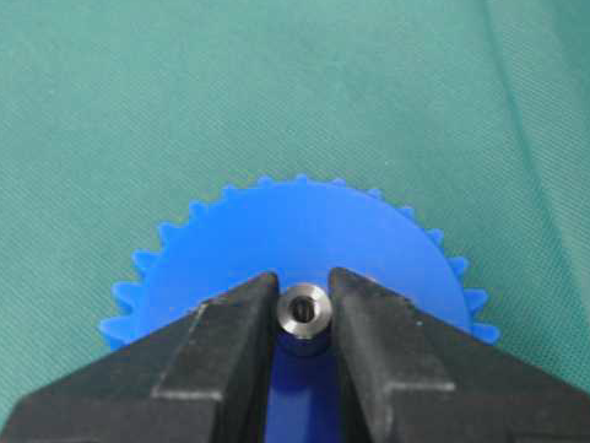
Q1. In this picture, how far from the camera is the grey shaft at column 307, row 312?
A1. 6.4 inches.

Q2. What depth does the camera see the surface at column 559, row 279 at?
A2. 8.2 inches.

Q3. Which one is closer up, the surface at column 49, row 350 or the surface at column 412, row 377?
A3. The surface at column 412, row 377.

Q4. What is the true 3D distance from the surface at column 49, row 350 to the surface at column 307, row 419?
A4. 3.1 inches.

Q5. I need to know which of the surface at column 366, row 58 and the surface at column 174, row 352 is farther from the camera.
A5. The surface at column 366, row 58.

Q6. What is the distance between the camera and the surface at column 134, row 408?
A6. 3.4 inches.

